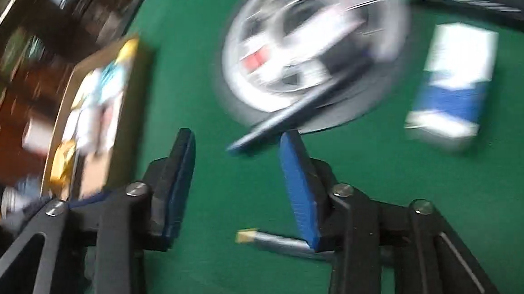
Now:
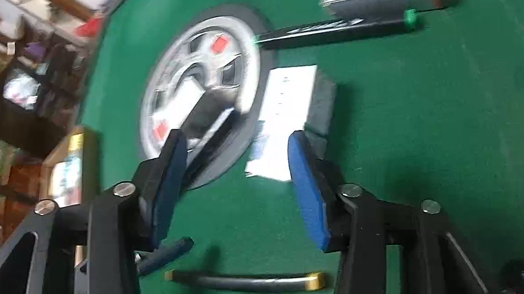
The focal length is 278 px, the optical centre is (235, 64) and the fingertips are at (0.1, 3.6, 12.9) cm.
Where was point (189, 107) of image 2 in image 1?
[326, 39]
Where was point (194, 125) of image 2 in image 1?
[330, 58]
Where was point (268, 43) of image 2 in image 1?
[425, 0]
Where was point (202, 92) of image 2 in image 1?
[348, 27]
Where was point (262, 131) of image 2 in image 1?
[430, 82]
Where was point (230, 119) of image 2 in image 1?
[365, 65]
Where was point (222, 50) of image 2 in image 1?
out of view
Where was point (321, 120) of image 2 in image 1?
[482, 88]
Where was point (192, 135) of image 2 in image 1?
[320, 70]
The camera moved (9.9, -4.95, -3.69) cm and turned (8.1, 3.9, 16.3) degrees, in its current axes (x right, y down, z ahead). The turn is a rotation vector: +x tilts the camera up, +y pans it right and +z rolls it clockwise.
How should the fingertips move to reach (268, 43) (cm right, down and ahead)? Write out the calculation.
In image 1: (425, 0)
Lens distortion: too large to triangulate
Depth by eye ~ 26.0 cm
Right of the camera = (x - centre x) * depth / focal length = (268 - 235) * 26.0 / 278 = 3.1 cm
Down from the camera = (y - centre y) * depth / focal length = (43 - 64) * 26.0 / 278 = -2.0 cm
From the fingertips = (right, down, depth) - fingertips = (3.1, -2.0, 26.0) - (0.1, 3.6, 12.9) = (3.0, -5.6, 13.1) cm
Between the fingers? no
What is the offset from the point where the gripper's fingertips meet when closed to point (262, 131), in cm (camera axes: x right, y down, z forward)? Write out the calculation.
In image 1: (430, 82)
Lens distortion: too large to triangulate
Depth by eye ~ 18.6 cm
Right of the camera = (x - centre x) * depth / focal length = (262 - 235) * 18.6 / 278 = 1.8 cm
Down from the camera = (y - centre y) * depth / focal length = (131 - 64) * 18.6 / 278 = 4.5 cm
From the fingertips = (right, down, depth) - fingertips = (1.8, 4.5, 18.6) - (0.1, 3.6, 12.9) = (1.7, 0.9, 5.7) cm
Between the fingers? no
